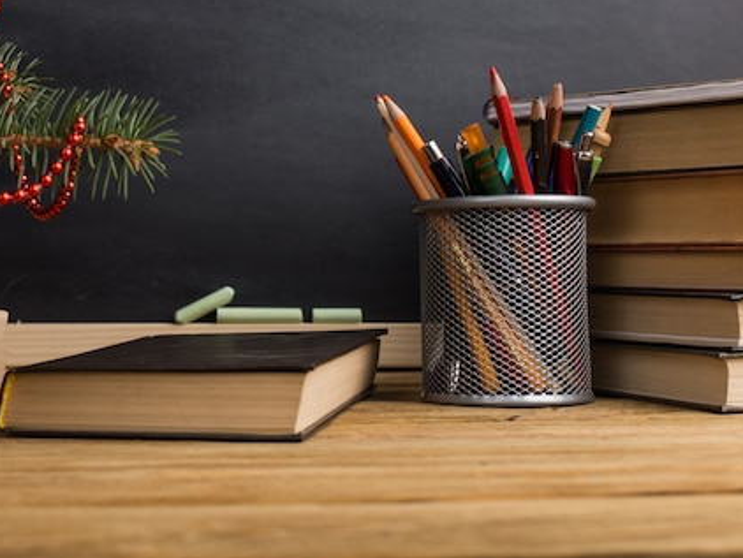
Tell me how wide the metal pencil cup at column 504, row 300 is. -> A gripper closing on the metal pencil cup at column 504, row 300 needs an opening of about 8.6 cm.
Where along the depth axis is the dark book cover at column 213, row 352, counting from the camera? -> From the lens, the dark book cover at column 213, row 352 is about 89.9 cm away.
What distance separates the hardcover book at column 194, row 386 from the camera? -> In camera coordinates, the hardcover book at column 194, row 386 has a depth of 83.7 cm.
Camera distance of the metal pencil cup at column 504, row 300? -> The range from the camera to the metal pencil cup at column 504, row 300 is 95.9 cm.
